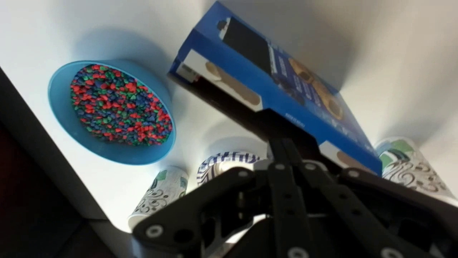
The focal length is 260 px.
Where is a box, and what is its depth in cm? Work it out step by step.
Location: (233, 67)
Edges: (188, 35), (370, 170)
Apparent span = √((370 − 188)² + (170 − 35)²) = 227 px
True span ≈ 18.2 cm
Depth = focal length × true span / apparent span = 260 × 18.2 / 227 = 20.8 cm
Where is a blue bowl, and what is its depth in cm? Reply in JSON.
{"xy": [123, 153], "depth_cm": 42.1}
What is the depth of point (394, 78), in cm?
32.9
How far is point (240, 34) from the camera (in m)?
0.25
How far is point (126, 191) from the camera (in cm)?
59.3
